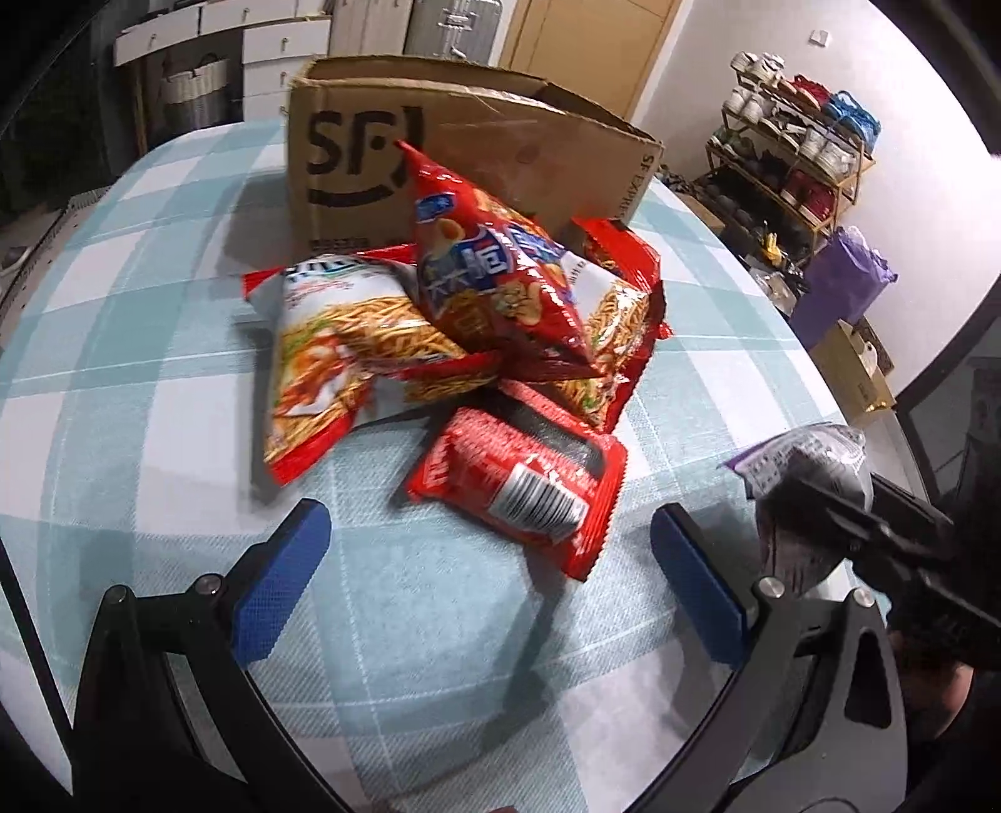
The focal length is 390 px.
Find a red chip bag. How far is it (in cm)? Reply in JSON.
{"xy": [516, 461], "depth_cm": 14.8}
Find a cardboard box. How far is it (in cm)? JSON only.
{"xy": [537, 145], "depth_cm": 18.9}
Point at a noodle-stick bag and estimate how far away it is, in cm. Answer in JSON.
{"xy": [356, 351], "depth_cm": 13.3}
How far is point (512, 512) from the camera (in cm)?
14.8
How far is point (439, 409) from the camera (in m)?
0.19
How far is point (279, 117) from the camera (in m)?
0.40
